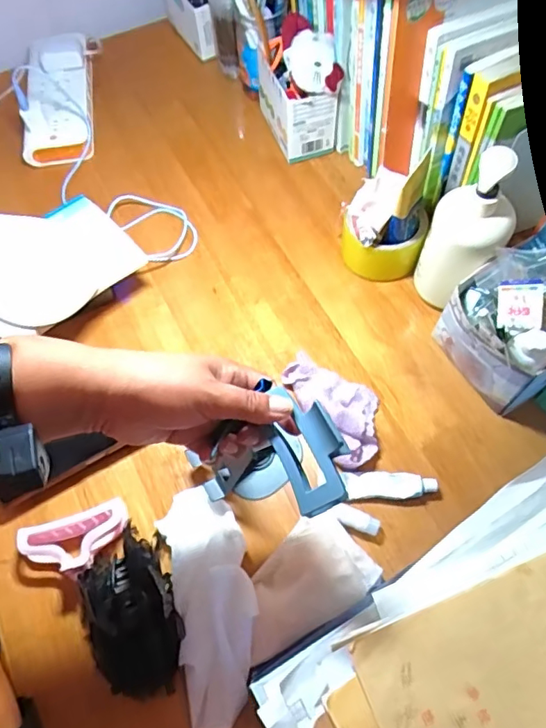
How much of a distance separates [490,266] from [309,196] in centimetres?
27.0

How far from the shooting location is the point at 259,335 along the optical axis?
571 millimetres

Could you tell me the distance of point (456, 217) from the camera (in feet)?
1.602

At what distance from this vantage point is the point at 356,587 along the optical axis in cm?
43.6

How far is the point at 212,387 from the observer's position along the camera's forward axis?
32.7 cm

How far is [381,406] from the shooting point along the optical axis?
54.0 centimetres

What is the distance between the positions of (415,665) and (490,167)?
0.376 metres

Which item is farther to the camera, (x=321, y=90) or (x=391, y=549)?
(x=321, y=90)

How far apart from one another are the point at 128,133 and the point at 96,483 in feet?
1.537

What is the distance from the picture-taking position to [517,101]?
0.445 m

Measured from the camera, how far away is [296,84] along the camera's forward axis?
587 mm

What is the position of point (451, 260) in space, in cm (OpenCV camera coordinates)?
(17.2, -10.0, 50.9)

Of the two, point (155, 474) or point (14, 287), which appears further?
point (14, 287)

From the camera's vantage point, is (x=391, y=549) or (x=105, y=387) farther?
(x=391, y=549)

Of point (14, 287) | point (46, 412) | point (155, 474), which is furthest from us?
point (14, 287)

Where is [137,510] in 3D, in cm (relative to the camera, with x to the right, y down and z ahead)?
(-12.9, 13.9, 50.5)

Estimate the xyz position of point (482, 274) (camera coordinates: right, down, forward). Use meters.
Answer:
(0.191, -0.082, 0.483)

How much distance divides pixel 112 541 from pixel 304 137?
0.508 metres

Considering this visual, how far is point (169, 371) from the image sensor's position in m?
0.325

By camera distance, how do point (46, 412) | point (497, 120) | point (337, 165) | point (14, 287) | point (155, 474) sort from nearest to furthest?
point (46, 412)
point (497, 120)
point (155, 474)
point (14, 287)
point (337, 165)

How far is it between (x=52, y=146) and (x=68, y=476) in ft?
1.469

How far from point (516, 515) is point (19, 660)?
0.428 m

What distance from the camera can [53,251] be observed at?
59.7cm
